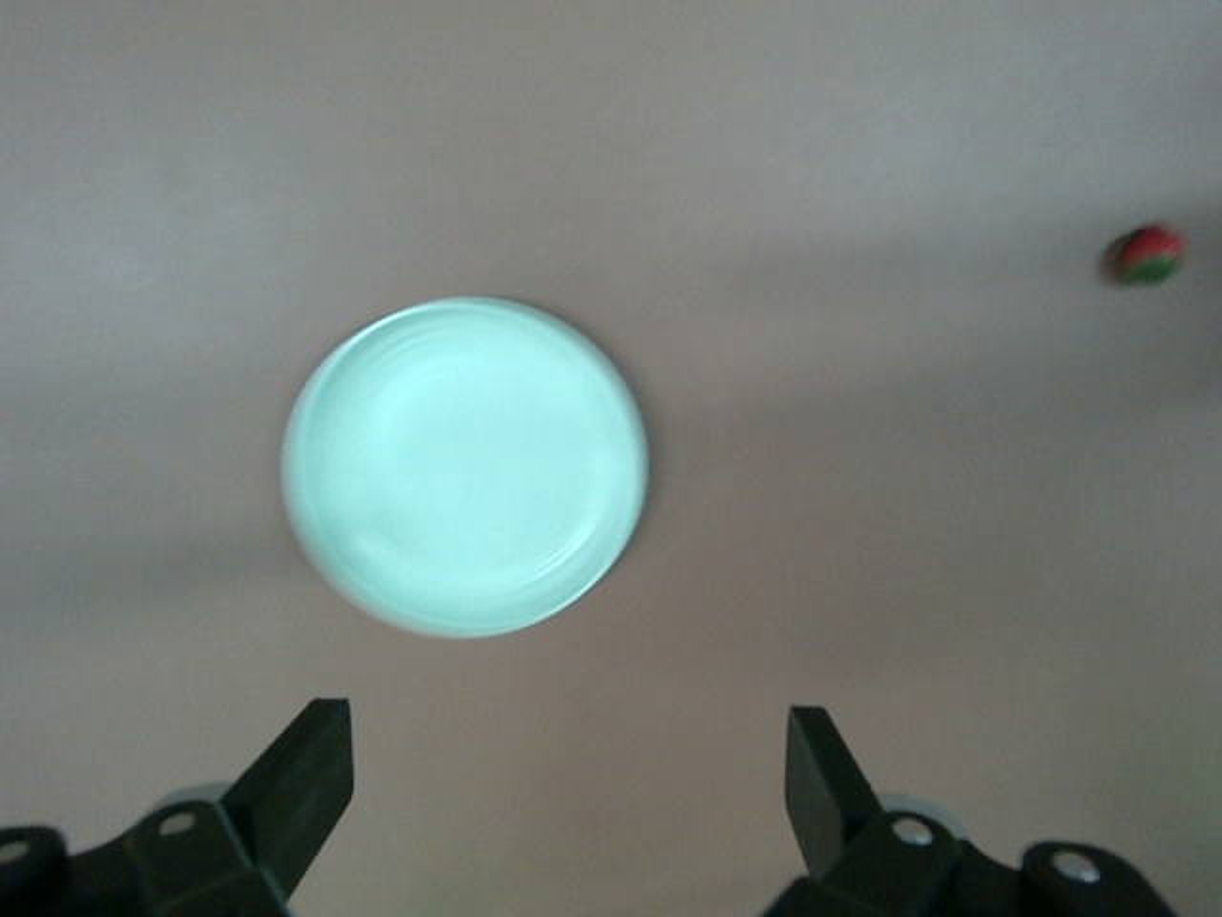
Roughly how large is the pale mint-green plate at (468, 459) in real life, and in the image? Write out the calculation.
True size: about 20.5 cm
Edges: (283, 467), (646, 467)
Size in pixels = 646 - 283 = 363 px
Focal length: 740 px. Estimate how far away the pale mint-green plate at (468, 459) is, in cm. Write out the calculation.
Depth = focal length * true size / size in pixels = 740 * 20.5 / 363 = 41.8 cm
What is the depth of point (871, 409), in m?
0.465
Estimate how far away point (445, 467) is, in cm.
44.3
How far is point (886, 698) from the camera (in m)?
0.523
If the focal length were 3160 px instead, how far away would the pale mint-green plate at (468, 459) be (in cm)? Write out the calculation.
Depth = focal length * true size / size in pixels = 3160 * 20.5 / 363 = 178.5 cm
